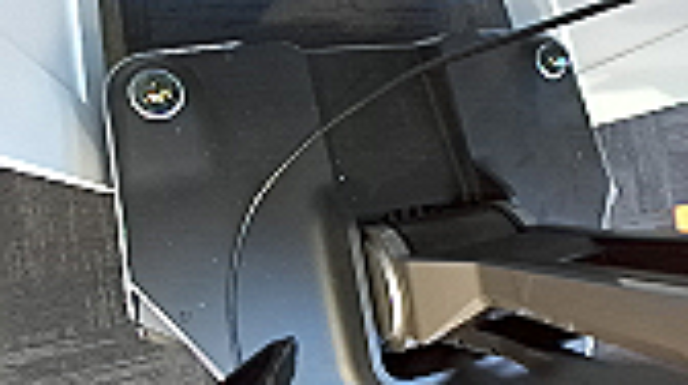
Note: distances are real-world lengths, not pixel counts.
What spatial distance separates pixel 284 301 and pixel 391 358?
148 mm

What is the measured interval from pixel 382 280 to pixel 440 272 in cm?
8.0

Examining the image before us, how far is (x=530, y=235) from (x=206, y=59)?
1.265ft

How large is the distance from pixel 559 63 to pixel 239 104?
1.519 ft

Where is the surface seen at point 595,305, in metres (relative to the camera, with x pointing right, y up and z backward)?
(0.124, -0.049, -0.176)

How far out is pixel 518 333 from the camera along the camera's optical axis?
0.905 feet

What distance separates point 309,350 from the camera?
38.3 cm

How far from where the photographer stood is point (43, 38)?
360 millimetres

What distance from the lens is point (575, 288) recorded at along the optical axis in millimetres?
184

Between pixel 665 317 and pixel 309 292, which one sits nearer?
pixel 665 317

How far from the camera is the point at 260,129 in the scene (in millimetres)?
417

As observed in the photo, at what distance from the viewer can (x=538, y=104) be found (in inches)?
21.18

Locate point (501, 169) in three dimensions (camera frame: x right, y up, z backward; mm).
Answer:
(221, 45, -498)

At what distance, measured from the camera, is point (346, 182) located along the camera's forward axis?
460 mm

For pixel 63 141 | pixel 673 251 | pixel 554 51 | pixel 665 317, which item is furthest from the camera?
pixel 554 51

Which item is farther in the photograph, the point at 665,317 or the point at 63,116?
the point at 63,116

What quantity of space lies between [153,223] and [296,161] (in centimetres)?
16.3

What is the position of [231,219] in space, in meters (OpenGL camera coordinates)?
(-0.114, -0.017, -0.389)

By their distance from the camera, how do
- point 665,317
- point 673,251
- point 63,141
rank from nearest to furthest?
1. point 665,317
2. point 673,251
3. point 63,141

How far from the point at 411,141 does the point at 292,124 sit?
0.559 feet

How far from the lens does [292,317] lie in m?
0.39

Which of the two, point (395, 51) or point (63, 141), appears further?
point (395, 51)

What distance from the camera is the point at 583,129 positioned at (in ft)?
1.81
